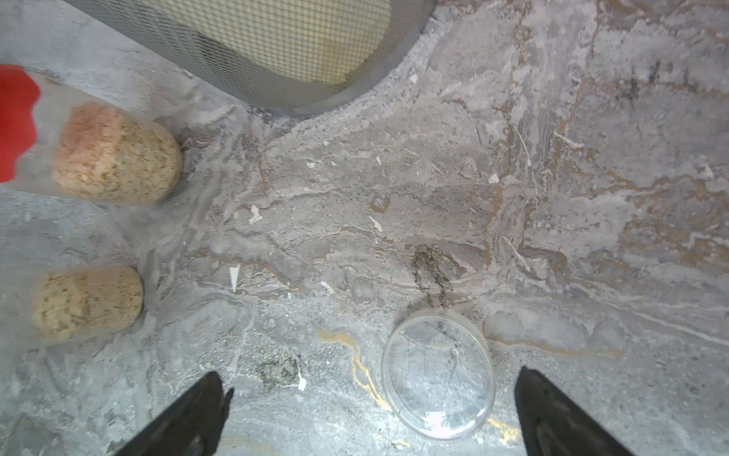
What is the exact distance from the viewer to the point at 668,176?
158 mm

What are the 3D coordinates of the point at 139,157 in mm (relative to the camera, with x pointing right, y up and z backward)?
(-176, 52, -243)

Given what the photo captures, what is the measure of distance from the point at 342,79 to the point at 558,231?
16.2 cm

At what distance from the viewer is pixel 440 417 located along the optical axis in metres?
0.188

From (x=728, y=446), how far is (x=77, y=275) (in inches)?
16.50

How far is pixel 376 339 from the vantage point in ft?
0.678

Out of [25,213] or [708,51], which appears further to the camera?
[25,213]

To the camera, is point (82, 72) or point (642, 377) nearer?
point (642, 377)

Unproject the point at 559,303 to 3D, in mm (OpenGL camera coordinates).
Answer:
(112, -40, -171)

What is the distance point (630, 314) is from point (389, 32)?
0.676ft

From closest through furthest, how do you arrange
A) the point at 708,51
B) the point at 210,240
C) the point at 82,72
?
the point at 708,51 → the point at 210,240 → the point at 82,72

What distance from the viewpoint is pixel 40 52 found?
0.387 metres

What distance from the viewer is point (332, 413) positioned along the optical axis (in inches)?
8.38

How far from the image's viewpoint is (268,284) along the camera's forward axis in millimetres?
239

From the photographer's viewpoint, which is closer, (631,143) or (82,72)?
(631,143)

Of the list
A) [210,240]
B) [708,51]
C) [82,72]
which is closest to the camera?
[708,51]

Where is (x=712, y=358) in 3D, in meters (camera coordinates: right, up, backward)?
(0.173, -0.060, -0.147)

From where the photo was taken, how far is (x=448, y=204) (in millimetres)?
197

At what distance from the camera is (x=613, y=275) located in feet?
0.535

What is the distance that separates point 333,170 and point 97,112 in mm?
173

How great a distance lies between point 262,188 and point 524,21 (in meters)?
0.218

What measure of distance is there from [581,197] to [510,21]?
11.6 centimetres

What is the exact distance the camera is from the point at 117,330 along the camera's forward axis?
0.904ft
